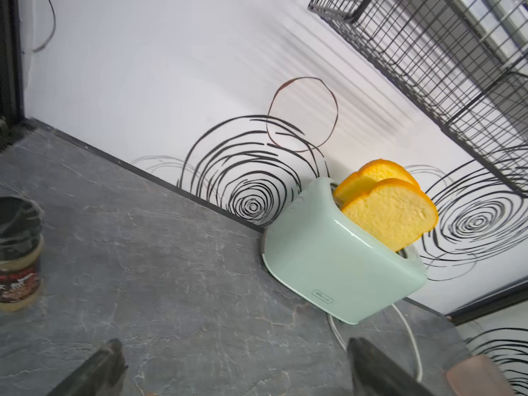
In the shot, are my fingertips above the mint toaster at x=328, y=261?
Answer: No.
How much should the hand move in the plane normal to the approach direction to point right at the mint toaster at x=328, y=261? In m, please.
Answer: The sideways and vertical offset from the gripper's axis to the mint toaster at x=328, y=261 is 0.137m to the right and 0.128m down.
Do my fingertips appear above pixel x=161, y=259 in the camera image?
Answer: No.
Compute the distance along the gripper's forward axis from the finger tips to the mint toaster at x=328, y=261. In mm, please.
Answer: Roughly 221mm.
